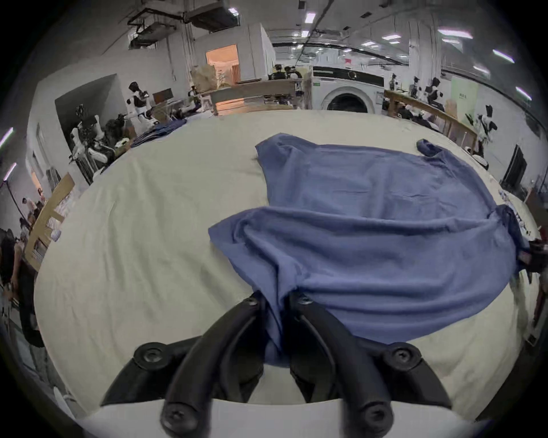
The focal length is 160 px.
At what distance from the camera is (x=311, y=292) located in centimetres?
13.5

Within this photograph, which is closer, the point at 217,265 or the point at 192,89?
the point at 217,265

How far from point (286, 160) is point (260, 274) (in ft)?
0.579

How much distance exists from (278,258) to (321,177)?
0.530ft

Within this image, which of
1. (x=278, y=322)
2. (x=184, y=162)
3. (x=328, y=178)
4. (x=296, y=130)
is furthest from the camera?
(x=296, y=130)

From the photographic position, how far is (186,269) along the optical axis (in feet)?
0.474

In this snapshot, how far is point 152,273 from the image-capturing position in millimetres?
141

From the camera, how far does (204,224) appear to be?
0.605ft

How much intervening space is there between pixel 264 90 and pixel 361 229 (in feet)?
4.413

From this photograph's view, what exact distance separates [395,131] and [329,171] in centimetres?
47.6

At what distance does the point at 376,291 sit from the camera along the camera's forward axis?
125 millimetres

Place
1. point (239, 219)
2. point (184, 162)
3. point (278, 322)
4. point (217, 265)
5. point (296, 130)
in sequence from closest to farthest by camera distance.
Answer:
point (278, 322), point (217, 265), point (239, 219), point (184, 162), point (296, 130)

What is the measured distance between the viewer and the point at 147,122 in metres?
2.198

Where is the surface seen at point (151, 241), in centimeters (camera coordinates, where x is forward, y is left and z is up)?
(17.1, 16.0, -2.8)

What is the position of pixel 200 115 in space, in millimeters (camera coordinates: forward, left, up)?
(2744, 1554, 2183)

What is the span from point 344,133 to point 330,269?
15.82 inches

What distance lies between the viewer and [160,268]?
145 millimetres

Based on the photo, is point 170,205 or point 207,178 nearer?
point 170,205

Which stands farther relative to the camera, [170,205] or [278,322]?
[170,205]

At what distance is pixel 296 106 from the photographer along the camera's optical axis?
4.118ft

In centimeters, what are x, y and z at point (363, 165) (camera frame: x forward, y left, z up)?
(27.1, -17.1, 10.4)

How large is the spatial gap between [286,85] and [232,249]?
52.87 inches

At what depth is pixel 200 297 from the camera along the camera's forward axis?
125 millimetres
